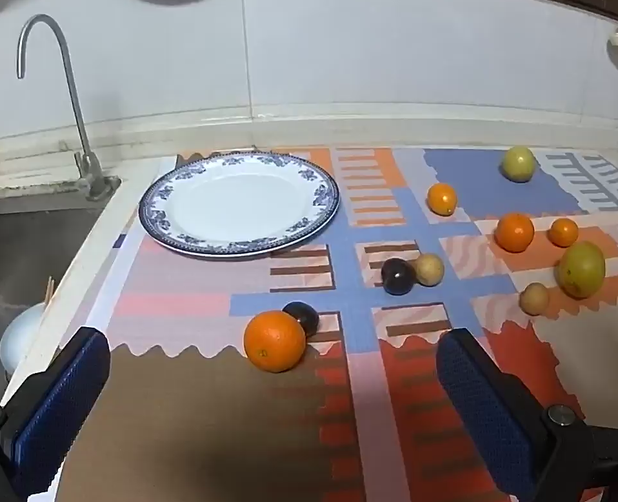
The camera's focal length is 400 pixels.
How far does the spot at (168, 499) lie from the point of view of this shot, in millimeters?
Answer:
Roughly 184 mm from the viewpoint.
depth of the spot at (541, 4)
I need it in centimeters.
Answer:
About 44.5 cm from the camera.
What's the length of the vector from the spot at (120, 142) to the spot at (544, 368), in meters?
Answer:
approx 0.588 m
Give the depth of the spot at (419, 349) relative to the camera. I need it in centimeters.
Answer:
Its depth is about 27.6 cm.
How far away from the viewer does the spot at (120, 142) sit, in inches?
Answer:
The depth is 20.7 in.
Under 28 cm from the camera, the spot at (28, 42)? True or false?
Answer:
False
